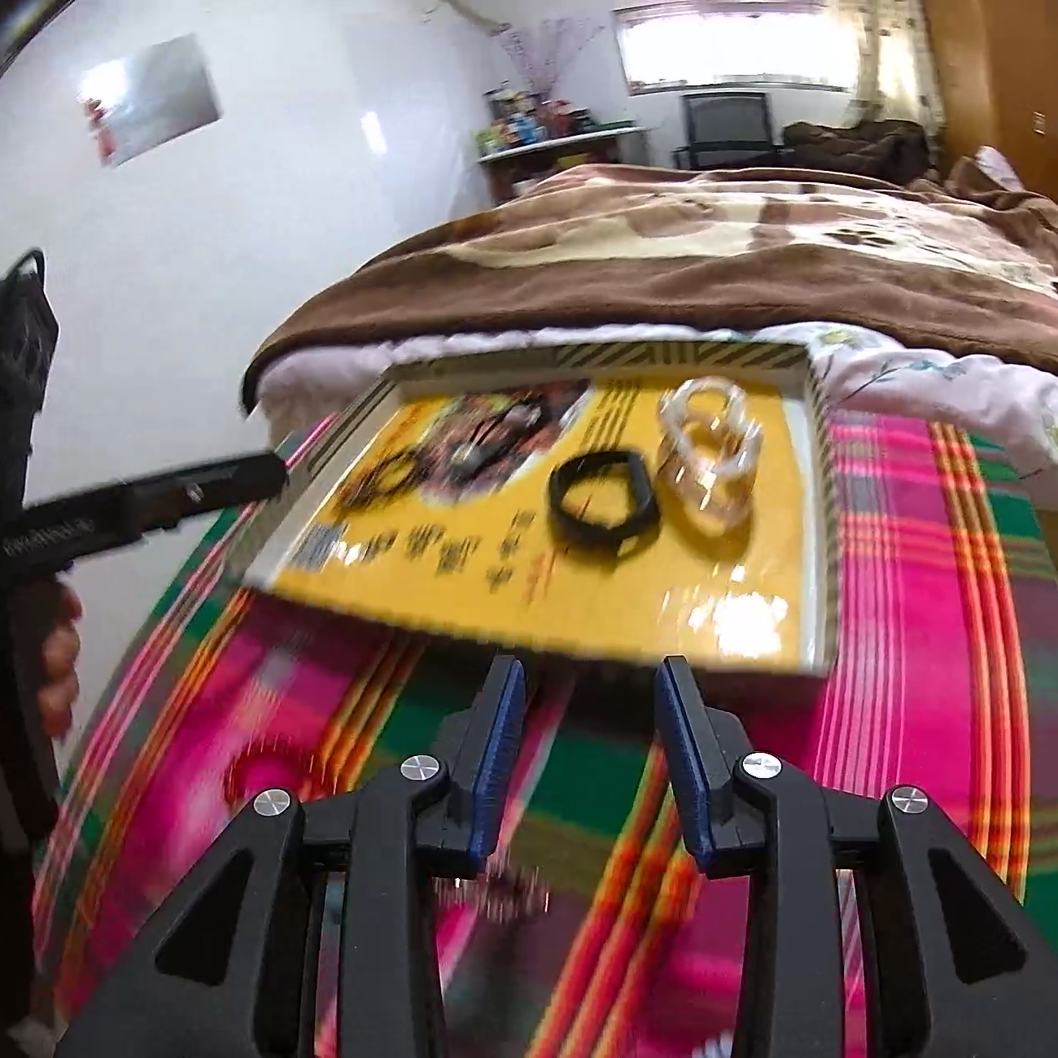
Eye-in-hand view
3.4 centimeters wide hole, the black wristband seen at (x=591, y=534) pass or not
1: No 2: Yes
1
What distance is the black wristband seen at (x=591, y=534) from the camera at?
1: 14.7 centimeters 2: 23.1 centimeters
2
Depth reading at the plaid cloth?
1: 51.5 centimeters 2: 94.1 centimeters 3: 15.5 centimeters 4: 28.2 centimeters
3
